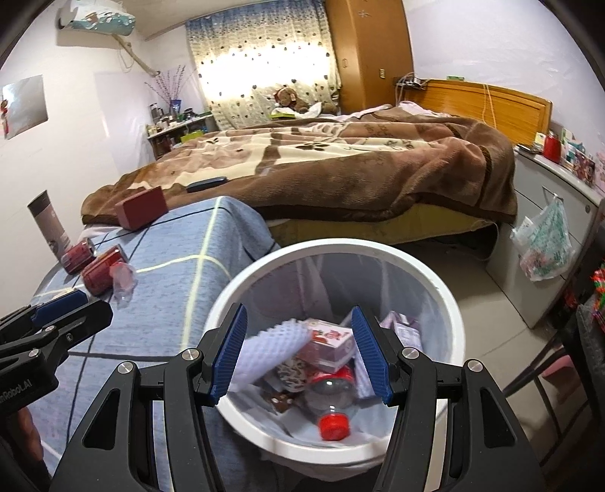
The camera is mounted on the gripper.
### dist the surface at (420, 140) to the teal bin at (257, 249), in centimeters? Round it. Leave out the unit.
teal bin not visible

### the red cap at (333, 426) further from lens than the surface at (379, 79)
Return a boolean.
false

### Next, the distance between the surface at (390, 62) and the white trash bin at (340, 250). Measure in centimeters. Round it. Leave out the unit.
209

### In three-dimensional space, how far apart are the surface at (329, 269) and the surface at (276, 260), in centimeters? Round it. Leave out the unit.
7

